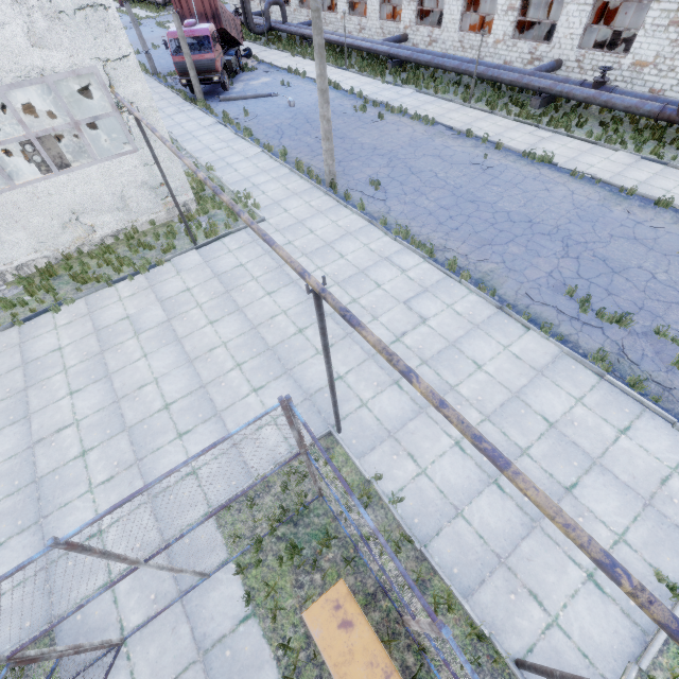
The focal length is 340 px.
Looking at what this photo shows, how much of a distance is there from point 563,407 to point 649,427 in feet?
5.58

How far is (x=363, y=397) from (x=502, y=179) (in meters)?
12.1

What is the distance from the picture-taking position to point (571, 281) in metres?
10.4

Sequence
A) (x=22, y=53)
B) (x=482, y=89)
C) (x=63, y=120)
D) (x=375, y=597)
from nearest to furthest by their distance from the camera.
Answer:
(x=375, y=597)
(x=22, y=53)
(x=482, y=89)
(x=63, y=120)

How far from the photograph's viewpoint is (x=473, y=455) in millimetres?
7328

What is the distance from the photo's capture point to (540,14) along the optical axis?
31328mm

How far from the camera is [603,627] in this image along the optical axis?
18.0 ft

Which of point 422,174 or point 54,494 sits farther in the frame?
point 422,174

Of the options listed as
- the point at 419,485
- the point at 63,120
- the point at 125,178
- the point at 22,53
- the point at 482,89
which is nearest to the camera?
the point at 419,485

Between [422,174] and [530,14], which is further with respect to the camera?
[530,14]

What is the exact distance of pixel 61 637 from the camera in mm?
5867

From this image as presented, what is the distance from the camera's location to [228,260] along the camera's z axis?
12.3 metres

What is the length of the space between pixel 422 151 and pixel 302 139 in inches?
263

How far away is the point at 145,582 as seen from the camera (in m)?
6.28

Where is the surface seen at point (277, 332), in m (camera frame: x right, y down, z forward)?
(-1.82, -0.20, 9.94)

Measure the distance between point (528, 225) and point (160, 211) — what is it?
14.4 m

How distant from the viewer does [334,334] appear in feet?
32.0

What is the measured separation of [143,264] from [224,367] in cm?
568

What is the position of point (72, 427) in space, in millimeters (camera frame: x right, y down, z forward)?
(-6625, 2173, 8430)

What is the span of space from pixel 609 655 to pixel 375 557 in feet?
14.7

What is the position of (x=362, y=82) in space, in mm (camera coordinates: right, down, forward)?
(1654, -18661, 24625)

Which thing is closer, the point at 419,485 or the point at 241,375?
the point at 419,485

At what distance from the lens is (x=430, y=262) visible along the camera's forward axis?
11328 millimetres
